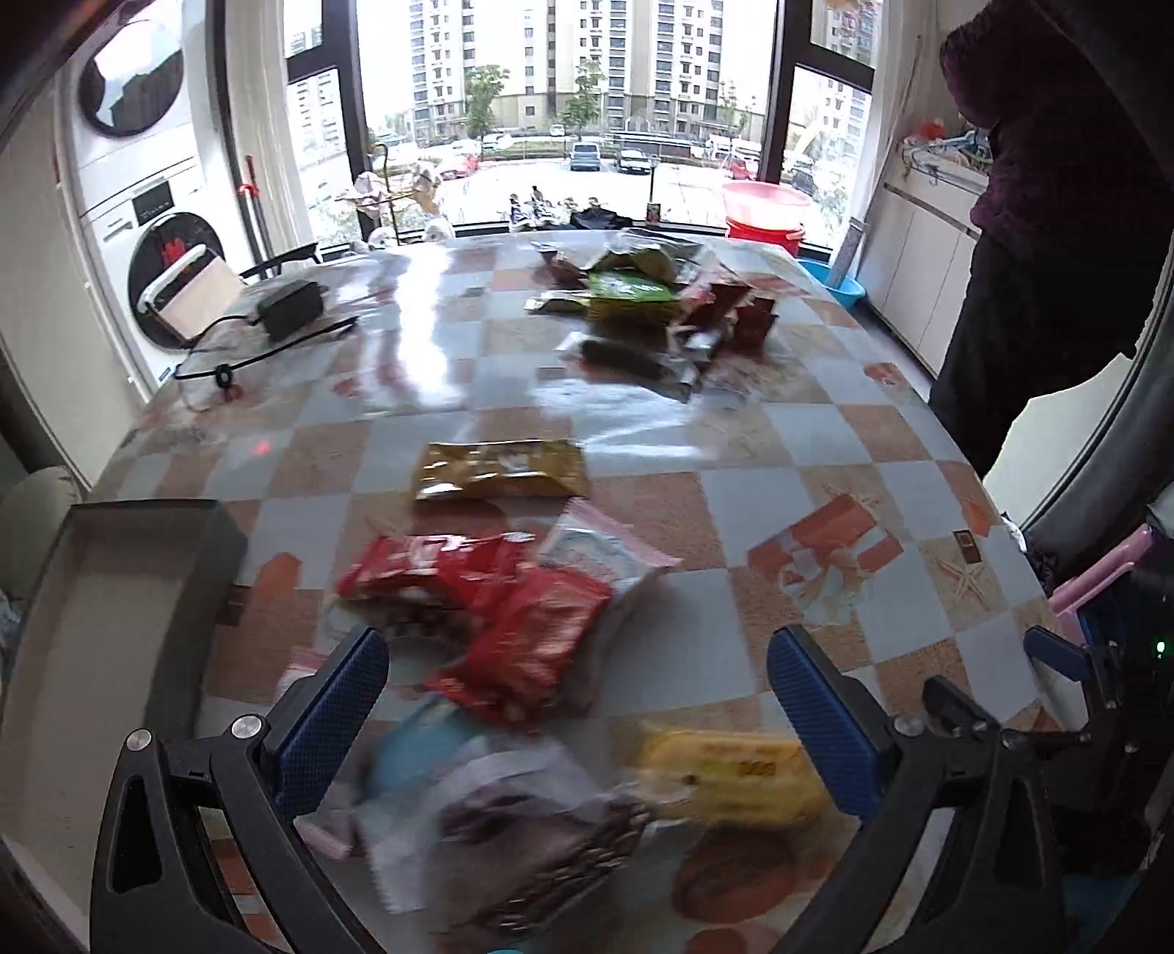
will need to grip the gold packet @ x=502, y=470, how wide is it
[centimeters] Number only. 3.1
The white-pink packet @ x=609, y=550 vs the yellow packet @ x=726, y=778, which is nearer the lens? yellow packet
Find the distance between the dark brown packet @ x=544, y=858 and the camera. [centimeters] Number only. 10.2
